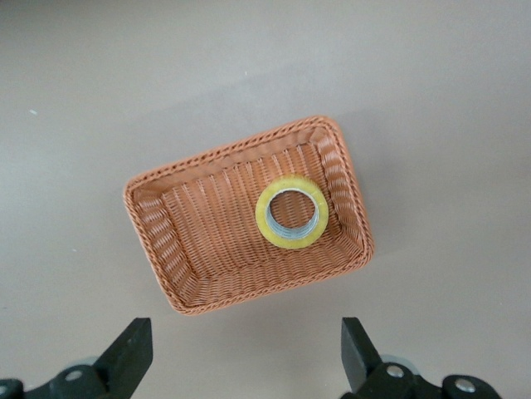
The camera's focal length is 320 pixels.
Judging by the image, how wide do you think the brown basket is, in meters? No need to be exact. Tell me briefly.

I'd say 0.24 meters.

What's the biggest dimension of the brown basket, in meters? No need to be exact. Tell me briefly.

0.34 meters.

